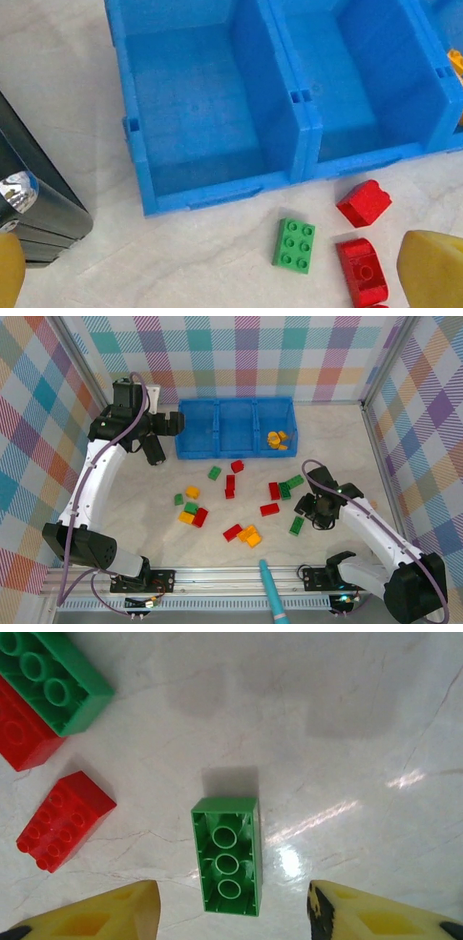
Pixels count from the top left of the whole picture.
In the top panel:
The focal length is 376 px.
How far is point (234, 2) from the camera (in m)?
0.429
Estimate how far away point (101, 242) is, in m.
0.371
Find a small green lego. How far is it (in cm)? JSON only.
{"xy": [294, 245], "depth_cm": 37.1}
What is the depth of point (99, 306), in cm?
35.0
